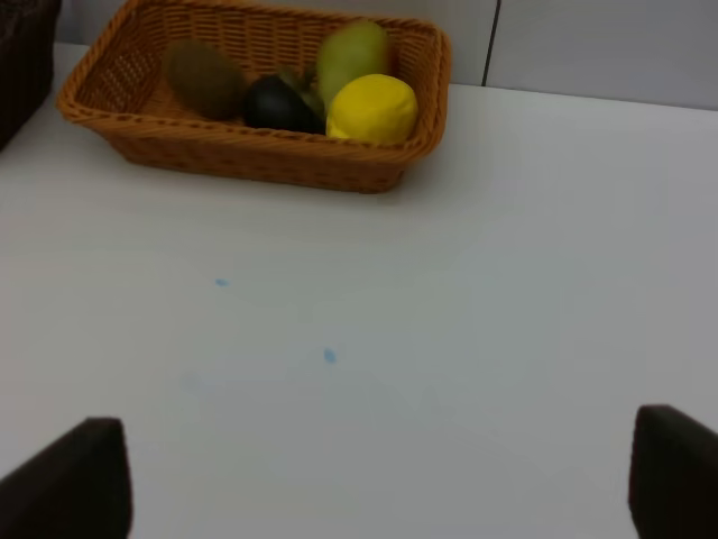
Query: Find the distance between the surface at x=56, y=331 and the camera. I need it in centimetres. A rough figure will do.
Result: 45
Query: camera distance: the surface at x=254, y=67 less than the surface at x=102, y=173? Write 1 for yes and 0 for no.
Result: 0
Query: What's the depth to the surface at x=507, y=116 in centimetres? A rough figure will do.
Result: 64
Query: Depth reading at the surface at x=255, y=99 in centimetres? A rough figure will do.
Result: 53
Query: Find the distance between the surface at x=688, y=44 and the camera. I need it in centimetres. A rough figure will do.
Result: 61
